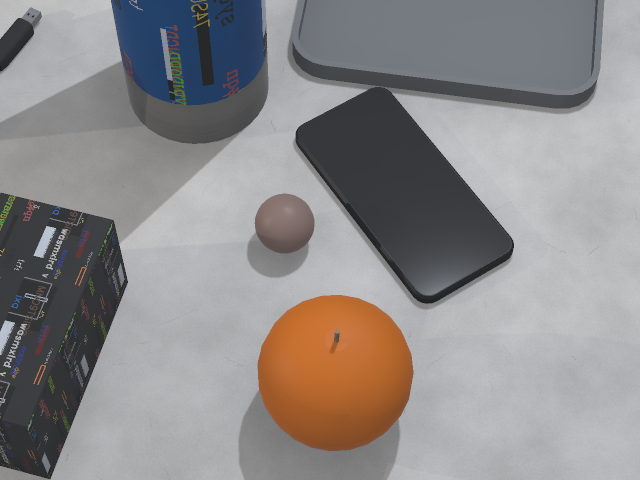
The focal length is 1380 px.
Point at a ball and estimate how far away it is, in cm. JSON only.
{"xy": [284, 223], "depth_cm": 77.8}
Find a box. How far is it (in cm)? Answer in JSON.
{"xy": [51, 323], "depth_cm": 70.2}
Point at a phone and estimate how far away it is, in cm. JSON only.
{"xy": [404, 194], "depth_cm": 81.7}
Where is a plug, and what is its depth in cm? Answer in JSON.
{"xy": [17, 36], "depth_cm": 86.9}
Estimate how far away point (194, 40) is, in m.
0.758
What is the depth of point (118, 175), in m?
0.832
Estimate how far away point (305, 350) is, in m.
0.692
